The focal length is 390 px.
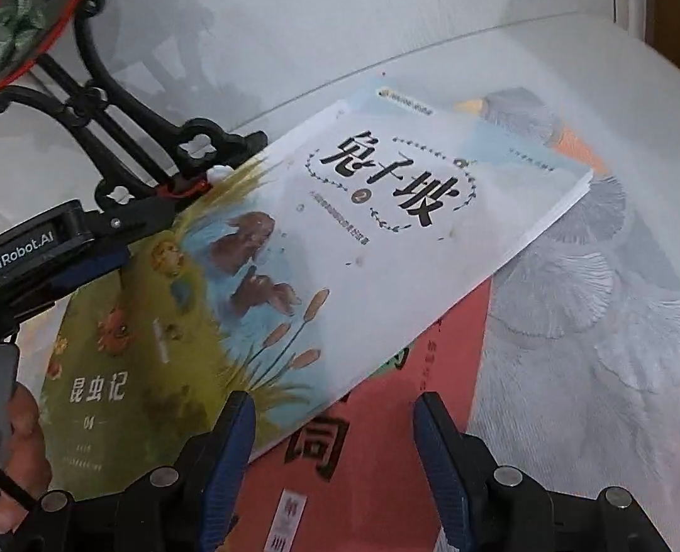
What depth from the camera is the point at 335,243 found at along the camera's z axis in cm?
17.5

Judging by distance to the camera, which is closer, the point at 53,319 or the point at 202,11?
the point at 202,11

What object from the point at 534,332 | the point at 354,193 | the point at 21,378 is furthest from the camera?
the point at 21,378

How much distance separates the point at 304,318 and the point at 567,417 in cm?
10.9

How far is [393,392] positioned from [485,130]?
147 millimetres

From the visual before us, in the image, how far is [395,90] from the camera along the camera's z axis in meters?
0.240

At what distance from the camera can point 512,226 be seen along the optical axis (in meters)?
0.149

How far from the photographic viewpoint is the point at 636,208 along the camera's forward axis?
0.136 meters

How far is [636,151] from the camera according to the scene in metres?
0.151

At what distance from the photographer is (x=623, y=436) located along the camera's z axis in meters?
0.096

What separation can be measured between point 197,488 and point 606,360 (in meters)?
0.133

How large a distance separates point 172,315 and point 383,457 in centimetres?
13.2

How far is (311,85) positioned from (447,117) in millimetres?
130

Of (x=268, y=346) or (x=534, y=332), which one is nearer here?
(x=534, y=332)

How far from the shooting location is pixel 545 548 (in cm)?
5.0

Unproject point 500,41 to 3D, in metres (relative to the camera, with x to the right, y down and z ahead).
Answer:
(0.122, -0.182, 0.239)

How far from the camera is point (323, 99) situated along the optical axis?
10.65 inches

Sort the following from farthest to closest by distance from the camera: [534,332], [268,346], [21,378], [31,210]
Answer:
1. [31,210]
2. [21,378]
3. [268,346]
4. [534,332]

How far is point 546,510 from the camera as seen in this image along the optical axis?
5.9 centimetres

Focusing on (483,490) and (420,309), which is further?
(420,309)

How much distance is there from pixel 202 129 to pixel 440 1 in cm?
20.1

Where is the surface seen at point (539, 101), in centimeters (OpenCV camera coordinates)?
(11.8, -10.5, 19.1)

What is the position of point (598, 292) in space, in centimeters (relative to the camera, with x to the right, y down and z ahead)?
(10.0, 0.4, 12.5)
